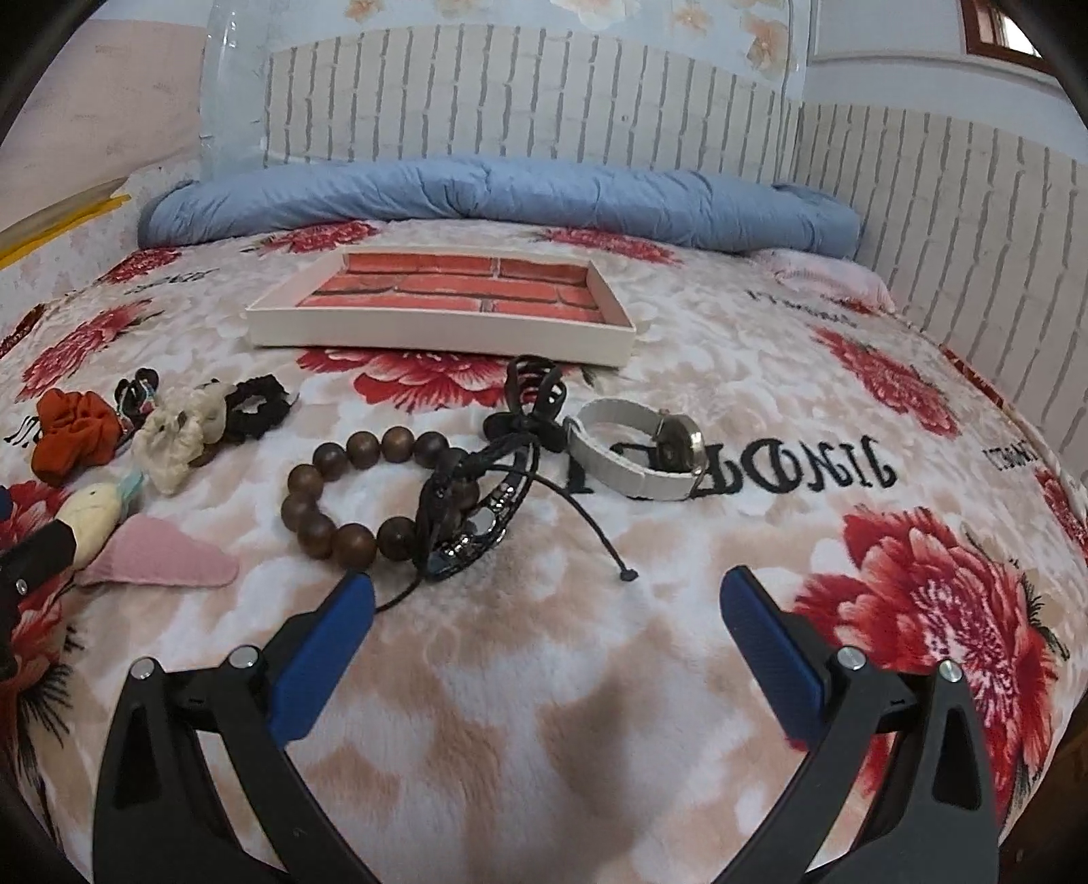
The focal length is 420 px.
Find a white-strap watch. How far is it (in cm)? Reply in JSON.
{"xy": [678, 437], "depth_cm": 22.5}
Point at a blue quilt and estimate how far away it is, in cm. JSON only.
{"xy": [719, 213], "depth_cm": 81.5}
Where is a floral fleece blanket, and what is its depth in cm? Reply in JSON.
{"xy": [542, 716], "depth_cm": 11.7}
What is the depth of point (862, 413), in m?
0.335
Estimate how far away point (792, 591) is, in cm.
16.5
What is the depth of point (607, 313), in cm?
40.1
